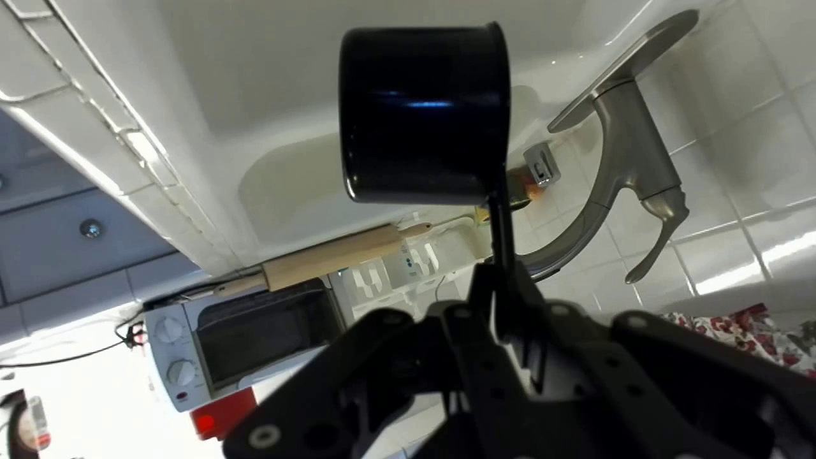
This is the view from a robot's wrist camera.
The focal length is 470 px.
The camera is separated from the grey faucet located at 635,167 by 56.6 cm.
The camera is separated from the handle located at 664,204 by 55.8 cm.
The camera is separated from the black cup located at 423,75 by 14.3 cm.
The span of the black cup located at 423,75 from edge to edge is 5.2 cm.
